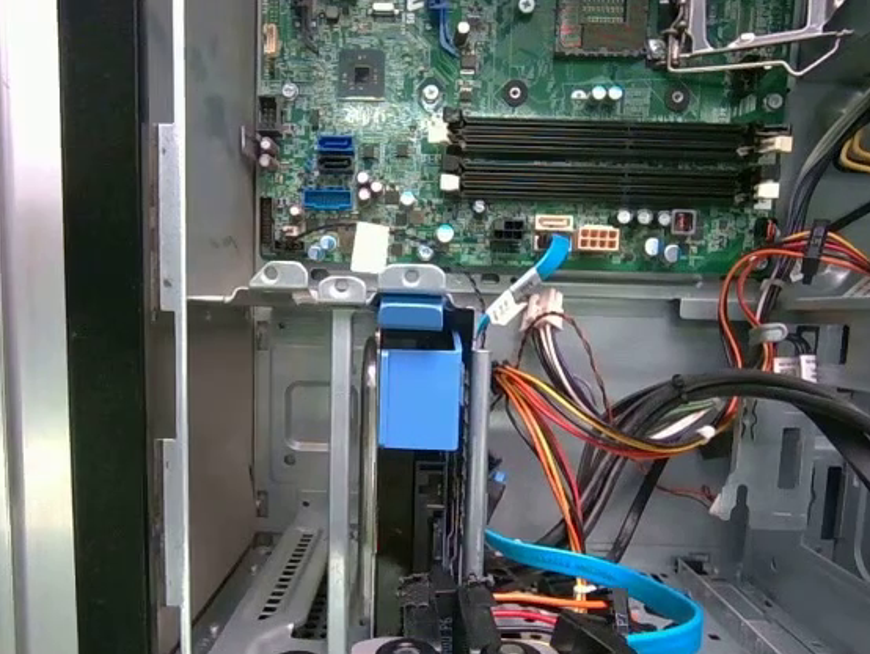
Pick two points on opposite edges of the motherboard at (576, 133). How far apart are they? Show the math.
True size ≈ 23.4 cm
Edge pixels: (257, 129), (787, 136)
Apparent size = √((787 - 257)² + (136 - 129)²) = 530 px
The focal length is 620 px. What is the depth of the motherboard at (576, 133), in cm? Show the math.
Distance from the camera = focal length · true size / apparent size = 620 · 23.4 / 530 = 27.4 cm
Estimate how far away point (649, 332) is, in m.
0.306
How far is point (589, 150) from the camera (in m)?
0.283
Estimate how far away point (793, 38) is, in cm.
25.9
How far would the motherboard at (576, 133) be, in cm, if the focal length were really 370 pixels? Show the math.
Distance from the camera = focal length · true size / apparent size = 370 · 23.4 / 530 = 16.3 cm
